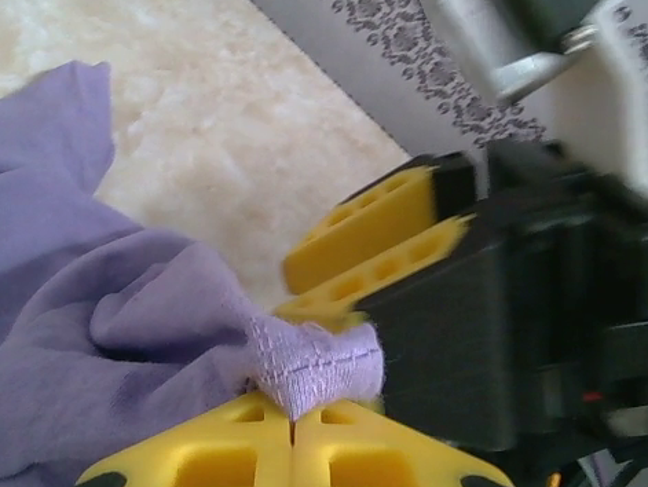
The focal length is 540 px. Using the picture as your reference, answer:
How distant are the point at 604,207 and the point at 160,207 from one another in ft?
0.902

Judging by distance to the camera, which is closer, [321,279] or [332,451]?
[332,451]

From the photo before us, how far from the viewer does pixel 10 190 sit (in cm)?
22.4

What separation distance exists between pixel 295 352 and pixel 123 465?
0.028 metres

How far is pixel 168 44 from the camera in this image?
46.2 centimetres

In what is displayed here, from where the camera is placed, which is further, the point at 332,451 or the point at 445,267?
the point at 445,267

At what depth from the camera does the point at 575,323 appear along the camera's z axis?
13.7cm

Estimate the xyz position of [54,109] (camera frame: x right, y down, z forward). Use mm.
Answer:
(-154, -76, 295)

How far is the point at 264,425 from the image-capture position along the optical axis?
7.8cm

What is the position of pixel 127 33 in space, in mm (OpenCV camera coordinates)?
(-165, -176, 435)

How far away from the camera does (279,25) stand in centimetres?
68.5

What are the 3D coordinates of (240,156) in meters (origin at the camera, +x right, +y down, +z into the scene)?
(-0.068, -0.070, 0.429)

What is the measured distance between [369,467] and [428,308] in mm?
61

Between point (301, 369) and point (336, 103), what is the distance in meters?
0.532

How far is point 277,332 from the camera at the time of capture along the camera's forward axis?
86 mm

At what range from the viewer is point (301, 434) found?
76 mm

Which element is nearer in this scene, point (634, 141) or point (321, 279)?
point (634, 141)

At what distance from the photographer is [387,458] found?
74mm

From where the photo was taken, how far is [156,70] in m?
0.429

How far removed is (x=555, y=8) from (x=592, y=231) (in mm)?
53

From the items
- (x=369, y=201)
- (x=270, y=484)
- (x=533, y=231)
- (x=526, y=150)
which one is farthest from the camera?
(x=369, y=201)

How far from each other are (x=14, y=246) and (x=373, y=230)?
0.491 ft

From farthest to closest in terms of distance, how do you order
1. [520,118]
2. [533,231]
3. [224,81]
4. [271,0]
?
[271,0] > [520,118] > [224,81] > [533,231]
